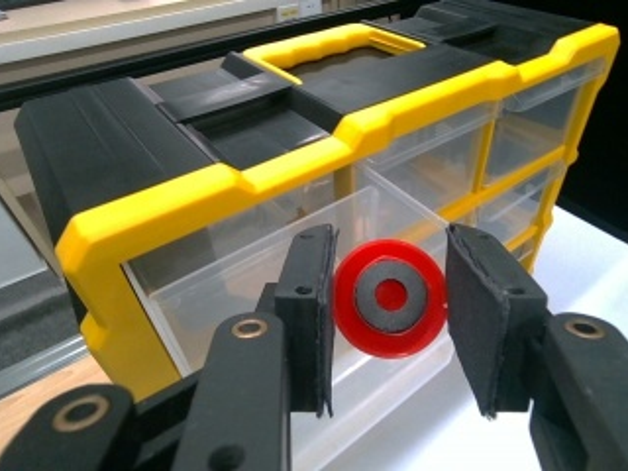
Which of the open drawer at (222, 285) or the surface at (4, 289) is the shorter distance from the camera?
the open drawer at (222, 285)
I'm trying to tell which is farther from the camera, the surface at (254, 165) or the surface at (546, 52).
the surface at (546, 52)
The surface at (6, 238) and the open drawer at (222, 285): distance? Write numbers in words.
fifty-seven inches
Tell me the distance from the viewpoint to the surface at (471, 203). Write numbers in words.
thirteen inches
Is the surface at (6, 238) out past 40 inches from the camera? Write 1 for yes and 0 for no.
1
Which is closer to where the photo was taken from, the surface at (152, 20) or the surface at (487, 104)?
the surface at (487, 104)
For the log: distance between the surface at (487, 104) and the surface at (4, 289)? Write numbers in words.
sixty-four inches
